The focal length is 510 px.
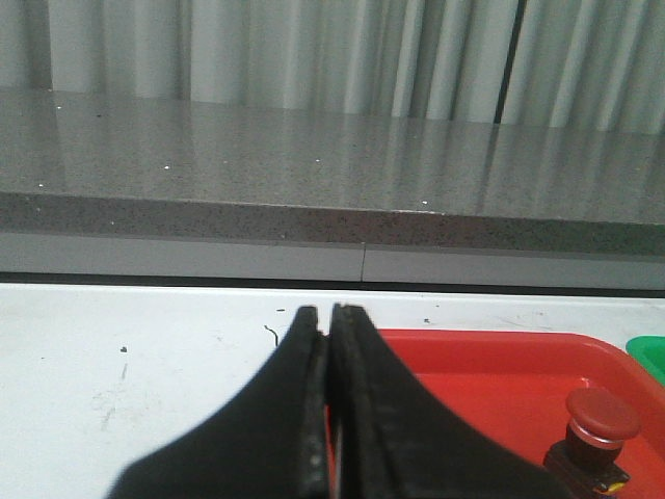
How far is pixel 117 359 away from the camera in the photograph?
0.416m

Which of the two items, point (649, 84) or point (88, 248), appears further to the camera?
point (649, 84)

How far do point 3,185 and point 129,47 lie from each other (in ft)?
1.746

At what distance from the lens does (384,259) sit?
0.555 m

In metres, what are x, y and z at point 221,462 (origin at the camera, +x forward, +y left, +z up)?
(0.060, 0.013, -0.028)

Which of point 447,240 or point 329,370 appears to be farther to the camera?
point 447,240

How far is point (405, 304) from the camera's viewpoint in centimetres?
54.1

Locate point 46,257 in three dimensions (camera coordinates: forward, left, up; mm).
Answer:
(518, 290, -31)

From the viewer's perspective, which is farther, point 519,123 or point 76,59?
point 519,123

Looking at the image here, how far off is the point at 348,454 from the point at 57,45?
103.5cm

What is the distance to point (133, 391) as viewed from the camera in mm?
382

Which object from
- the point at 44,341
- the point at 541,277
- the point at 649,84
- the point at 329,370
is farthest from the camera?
the point at 649,84

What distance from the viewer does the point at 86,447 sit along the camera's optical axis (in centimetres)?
32.9

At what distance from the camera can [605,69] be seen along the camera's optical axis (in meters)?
1.009

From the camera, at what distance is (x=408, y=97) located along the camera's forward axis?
3.269 ft

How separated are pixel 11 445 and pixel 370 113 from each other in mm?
828

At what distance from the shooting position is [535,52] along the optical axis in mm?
1000

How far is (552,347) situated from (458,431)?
409 mm

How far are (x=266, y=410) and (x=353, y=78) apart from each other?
922 millimetres

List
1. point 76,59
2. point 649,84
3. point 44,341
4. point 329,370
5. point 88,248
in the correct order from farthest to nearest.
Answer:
point 649,84 > point 76,59 > point 88,248 > point 44,341 > point 329,370

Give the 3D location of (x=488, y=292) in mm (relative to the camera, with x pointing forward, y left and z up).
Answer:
(586, -178, -76)

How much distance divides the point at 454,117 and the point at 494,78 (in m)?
0.106

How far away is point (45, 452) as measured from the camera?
0.322 m
